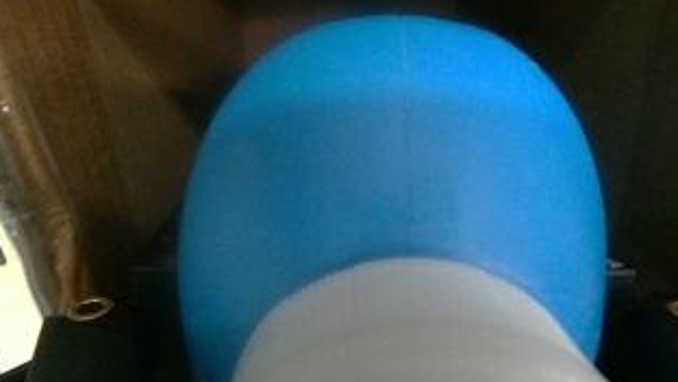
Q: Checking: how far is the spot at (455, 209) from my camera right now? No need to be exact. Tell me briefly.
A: 0.07 m, roughly.
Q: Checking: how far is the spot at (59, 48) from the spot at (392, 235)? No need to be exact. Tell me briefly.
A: Somewhere around 0.05 m.
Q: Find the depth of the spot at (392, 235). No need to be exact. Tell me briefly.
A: That's 0.07 m.
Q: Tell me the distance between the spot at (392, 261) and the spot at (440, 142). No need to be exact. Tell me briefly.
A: Estimated: 0.02 m.
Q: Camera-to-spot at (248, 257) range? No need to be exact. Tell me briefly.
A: Its depth is about 0.07 m.
